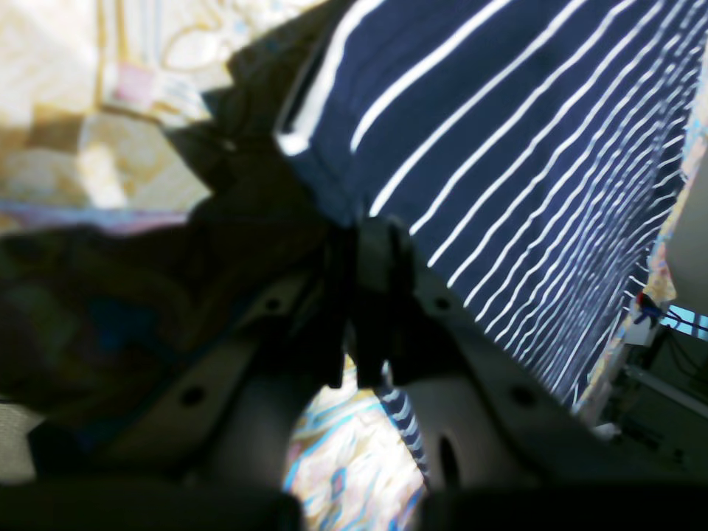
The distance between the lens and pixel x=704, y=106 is 57.3 cm.
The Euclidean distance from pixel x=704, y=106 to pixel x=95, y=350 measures 79.6 cm.
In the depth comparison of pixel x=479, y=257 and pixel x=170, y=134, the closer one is pixel x=170, y=134.
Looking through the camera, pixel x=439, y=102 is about 13.6 cm away.
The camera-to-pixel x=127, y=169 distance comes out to 8.5 cm.
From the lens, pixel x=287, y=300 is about 8.8 cm away.
